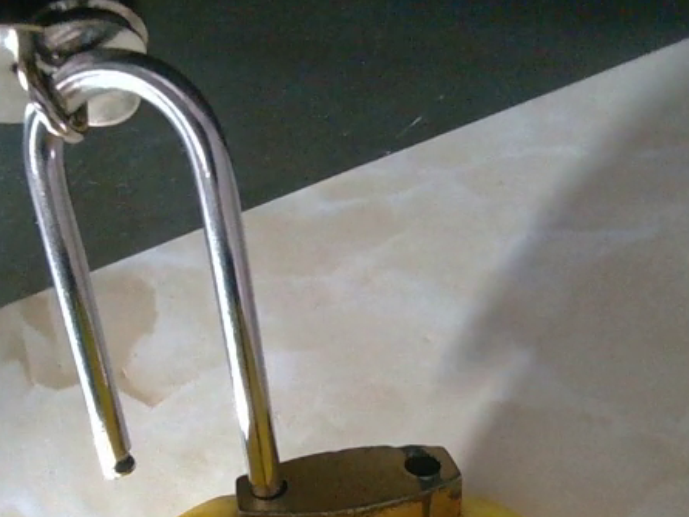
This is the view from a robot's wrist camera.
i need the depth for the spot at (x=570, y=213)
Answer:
0.099 meters
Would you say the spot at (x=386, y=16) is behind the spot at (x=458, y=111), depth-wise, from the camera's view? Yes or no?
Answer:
no
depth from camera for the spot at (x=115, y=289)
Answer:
0.129 meters
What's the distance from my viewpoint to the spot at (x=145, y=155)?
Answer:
0.093 meters
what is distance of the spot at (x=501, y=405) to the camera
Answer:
0.097 meters
